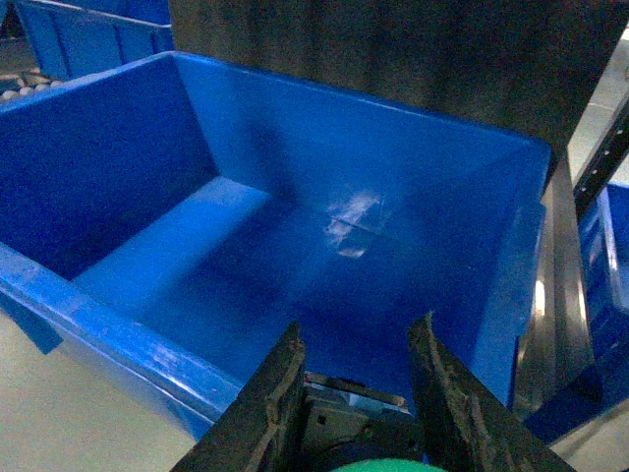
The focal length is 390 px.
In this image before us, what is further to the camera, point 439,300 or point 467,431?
point 439,300

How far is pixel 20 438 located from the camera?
0.310 meters

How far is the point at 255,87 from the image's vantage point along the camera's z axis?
46.4cm

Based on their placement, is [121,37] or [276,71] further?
[121,37]

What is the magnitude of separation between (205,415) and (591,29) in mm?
382

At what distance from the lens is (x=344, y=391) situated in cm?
9.0

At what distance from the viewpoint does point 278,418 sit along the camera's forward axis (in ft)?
0.226

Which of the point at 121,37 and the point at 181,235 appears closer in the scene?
the point at 181,235

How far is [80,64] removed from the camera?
33.74 inches

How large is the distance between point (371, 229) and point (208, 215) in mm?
211

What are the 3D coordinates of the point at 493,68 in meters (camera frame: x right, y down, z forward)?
(0.156, -0.158, 0.352)

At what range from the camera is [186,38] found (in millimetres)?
497

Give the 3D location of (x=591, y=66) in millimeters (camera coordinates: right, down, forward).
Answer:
(221, -145, 320)

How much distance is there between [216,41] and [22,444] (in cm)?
45.1

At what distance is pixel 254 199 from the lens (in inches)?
21.31

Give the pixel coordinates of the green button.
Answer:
(383,466)

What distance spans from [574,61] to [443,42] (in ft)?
0.357

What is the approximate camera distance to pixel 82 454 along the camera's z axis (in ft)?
0.991
